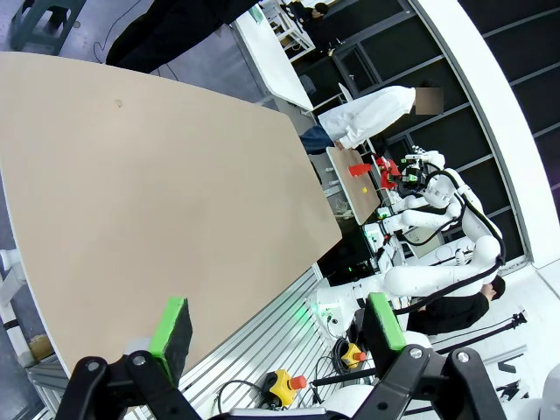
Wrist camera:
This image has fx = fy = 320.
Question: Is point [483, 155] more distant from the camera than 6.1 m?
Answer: Nope

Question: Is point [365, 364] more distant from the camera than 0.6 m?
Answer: Yep

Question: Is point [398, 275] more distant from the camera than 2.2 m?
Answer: Nope

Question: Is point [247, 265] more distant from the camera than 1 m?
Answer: Nope

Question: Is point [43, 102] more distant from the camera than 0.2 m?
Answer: Yep

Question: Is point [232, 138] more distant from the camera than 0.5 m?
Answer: Yep

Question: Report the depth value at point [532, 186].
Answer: Measured from the camera, point [532, 186] is 3.330 m away.

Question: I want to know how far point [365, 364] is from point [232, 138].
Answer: The actual distance between point [365, 364] and point [232, 138] is close to 1.052 m.

